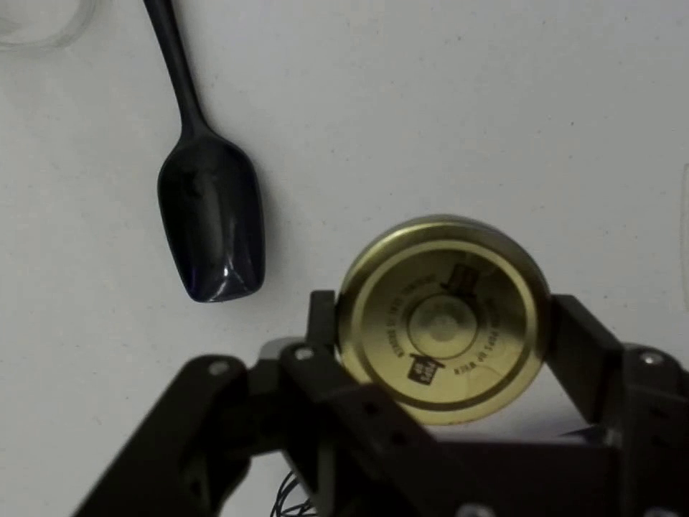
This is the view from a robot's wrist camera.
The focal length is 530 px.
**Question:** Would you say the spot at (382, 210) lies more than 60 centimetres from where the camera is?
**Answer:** no

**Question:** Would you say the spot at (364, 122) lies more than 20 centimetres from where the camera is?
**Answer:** yes

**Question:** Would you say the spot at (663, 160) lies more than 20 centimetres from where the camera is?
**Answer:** yes

